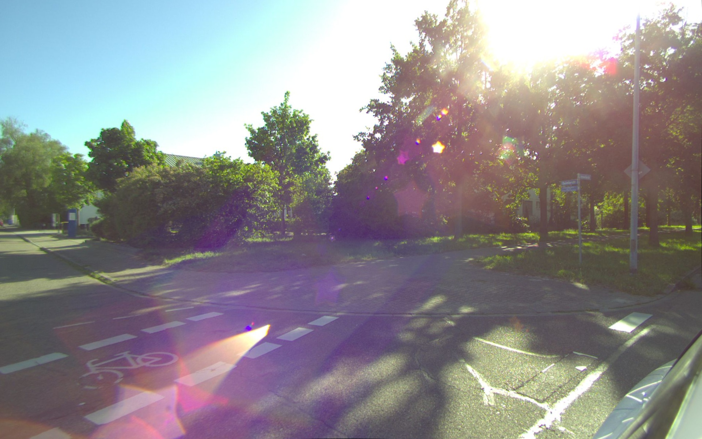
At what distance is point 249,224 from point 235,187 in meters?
1.89

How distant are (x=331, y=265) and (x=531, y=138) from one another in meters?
13.5

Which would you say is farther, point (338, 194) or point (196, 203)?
point (338, 194)

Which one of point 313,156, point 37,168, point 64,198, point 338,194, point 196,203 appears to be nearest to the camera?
point 196,203

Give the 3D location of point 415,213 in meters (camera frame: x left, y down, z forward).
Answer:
(-4.44, -0.09, 23.44)

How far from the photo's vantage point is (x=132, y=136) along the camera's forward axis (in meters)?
19.8

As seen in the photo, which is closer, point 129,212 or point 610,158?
point 129,212

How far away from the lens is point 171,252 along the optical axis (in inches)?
499

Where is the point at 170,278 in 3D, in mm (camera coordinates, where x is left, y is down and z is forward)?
(4269, 1480, 8797)

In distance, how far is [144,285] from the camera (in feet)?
26.7

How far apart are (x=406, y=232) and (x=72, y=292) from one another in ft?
59.9

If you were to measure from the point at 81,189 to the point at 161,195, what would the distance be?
21.5 m

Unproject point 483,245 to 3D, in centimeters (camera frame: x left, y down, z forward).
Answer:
(-665, 141, 1767)

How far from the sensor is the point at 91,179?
1893 cm

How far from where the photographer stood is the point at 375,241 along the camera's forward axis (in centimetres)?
1752

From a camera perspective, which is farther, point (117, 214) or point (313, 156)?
point (313, 156)

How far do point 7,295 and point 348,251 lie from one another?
946 centimetres

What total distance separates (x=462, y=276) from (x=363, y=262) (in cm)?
343

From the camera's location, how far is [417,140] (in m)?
18.0

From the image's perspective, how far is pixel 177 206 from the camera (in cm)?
1372

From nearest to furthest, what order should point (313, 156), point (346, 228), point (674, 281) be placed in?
1. point (674, 281)
2. point (346, 228)
3. point (313, 156)

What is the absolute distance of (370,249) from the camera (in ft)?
47.9

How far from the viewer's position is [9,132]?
162ft
